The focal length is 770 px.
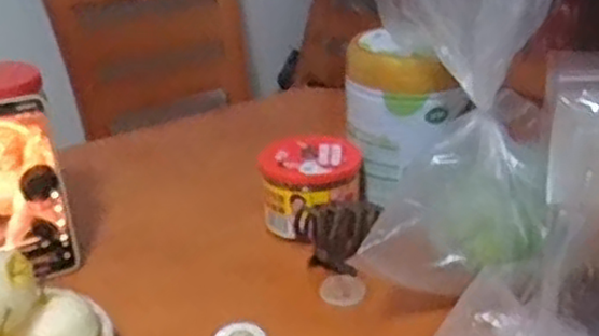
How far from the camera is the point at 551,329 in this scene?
1.947ft

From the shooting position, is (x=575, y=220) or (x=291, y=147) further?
(x=291, y=147)

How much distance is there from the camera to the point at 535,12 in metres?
0.584

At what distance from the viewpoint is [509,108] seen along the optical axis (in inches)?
25.93

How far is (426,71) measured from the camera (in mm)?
723

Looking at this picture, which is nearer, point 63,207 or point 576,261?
point 576,261

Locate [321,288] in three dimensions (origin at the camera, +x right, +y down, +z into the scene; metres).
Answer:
(0.021, 0.106, 0.693)

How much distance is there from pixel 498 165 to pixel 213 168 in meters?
0.398

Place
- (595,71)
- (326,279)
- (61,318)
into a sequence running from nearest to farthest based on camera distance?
1. (595,71)
2. (61,318)
3. (326,279)

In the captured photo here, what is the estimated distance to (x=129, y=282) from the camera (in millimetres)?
724

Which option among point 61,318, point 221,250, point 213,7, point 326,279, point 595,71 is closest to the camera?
point 595,71

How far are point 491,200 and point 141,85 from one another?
117.3cm

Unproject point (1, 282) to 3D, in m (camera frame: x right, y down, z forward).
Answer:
(-0.198, 0.076, 0.545)

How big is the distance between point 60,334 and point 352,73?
360 millimetres

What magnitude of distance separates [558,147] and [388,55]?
0.233 m

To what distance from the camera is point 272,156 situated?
78.4 cm

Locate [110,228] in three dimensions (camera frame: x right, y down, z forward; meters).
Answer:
(-0.188, 0.061, 0.805)

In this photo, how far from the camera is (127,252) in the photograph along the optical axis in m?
0.772

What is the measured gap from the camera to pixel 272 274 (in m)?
0.728

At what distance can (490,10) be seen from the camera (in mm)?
582

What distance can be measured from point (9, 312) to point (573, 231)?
0.400 metres

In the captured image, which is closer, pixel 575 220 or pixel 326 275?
pixel 575 220

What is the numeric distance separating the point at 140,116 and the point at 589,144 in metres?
1.209
